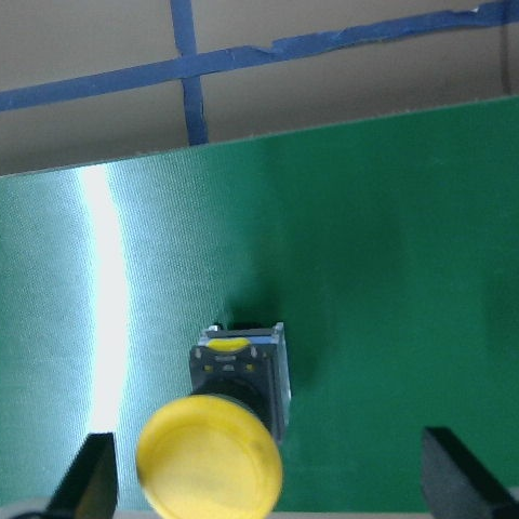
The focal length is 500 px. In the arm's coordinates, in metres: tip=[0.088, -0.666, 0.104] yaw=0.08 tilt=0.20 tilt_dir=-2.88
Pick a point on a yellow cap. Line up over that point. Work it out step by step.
Yellow cap: pixel (210, 460)
Going straight down, the gripper lands at: (265, 440)
Offset right in the image ≈ -0.011 m
Offset up in the image ≈ 0.007 m, after correcting for the viewing angle (in raw pixels, the point is below the landing spot)
Image right, in the arm's axes = (cos(yaw), sin(yaw)) = (cos(0.08), sin(0.08)) = (0.997, 0.080)
Image up, in the arm's axes = (-sin(yaw), cos(yaw)) = (-0.080, 0.997)
Move = offset right * image right + offset up * image up = -0.011 * (0.997, 0.080) + 0.007 * (-0.080, 0.997) = (-0.012, 0.006) m
New position = tip + move = (0.088, -0.666) + (-0.012, 0.006) = (0.076, -0.660) m
Length of the move = sqrt((-0.012)^2 + 0.006^2) = 0.013 m
Lined up already (within 0.02 m)? 0.013 < 0.02, so yes
